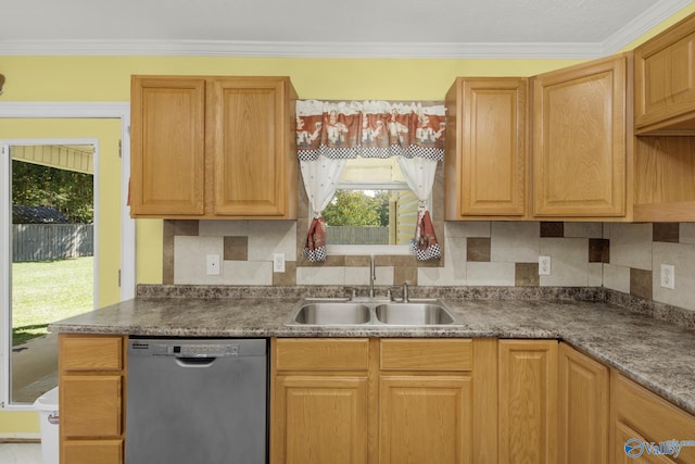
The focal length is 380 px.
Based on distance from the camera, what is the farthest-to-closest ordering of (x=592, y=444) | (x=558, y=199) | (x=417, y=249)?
(x=417, y=249), (x=558, y=199), (x=592, y=444)

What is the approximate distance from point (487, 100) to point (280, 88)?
113 cm

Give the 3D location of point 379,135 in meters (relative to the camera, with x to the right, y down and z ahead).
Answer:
(0.20, -0.60, 2.37)

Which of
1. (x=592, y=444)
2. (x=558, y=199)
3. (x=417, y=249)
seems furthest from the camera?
(x=417, y=249)

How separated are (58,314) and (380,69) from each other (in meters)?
2.64

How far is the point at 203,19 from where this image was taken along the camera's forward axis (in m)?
2.15

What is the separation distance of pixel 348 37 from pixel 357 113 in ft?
1.50

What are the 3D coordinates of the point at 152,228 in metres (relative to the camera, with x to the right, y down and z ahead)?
(-1.24, -0.02, 2.44)

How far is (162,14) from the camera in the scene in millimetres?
2113

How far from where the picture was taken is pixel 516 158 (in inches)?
82.2

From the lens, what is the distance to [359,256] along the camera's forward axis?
2443 mm

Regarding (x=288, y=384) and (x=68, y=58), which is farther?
(x=68, y=58)

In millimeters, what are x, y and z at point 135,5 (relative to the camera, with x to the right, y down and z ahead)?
(-1128, -1200, 2035)

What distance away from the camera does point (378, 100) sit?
243 cm

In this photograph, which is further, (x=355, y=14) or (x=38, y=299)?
(x=38, y=299)

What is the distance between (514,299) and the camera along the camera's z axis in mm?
2393

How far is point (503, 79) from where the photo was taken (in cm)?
208

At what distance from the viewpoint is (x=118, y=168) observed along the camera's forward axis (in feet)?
7.96

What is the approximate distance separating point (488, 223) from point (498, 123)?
63cm

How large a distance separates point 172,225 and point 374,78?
158 centimetres

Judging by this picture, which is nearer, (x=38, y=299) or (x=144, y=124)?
(x=144, y=124)

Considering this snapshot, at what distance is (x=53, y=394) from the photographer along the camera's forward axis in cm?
210

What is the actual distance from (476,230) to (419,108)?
0.85 metres
